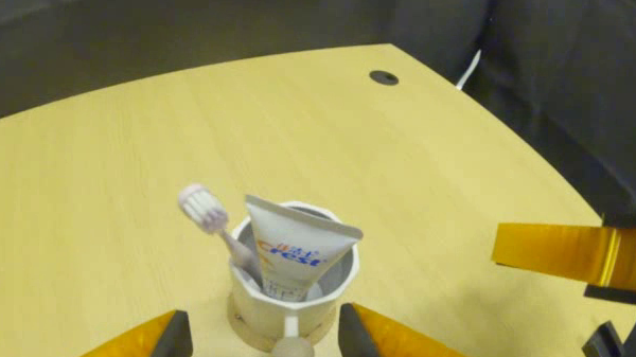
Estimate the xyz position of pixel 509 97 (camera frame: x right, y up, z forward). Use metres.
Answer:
(0.481, 0.216, 0.713)

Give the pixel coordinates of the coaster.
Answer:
(245, 331)

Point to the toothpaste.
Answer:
(298, 249)

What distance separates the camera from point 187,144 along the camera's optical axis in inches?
16.32

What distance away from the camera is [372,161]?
0.44m

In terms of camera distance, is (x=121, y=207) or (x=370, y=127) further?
(x=370, y=127)

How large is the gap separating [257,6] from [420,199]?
0.48m

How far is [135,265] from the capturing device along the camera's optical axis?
28.3 cm

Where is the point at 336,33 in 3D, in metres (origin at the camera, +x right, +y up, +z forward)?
(0.051, 0.353, 0.665)

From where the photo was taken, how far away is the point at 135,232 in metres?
0.31

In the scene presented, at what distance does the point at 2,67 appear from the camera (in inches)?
14.58

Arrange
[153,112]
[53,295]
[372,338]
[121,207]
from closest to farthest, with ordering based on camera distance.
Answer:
[372,338] → [53,295] → [121,207] → [153,112]

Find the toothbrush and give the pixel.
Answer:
(217,222)

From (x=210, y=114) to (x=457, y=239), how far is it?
1.264 ft

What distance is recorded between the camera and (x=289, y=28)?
60.9 centimetres

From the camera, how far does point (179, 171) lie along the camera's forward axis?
380 millimetres

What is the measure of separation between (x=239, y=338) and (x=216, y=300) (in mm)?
45

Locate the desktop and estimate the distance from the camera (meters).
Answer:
(57, 211), 0.306 meters

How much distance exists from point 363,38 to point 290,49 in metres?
0.18

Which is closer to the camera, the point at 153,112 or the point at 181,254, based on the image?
the point at 181,254

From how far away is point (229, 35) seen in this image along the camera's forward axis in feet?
1.84
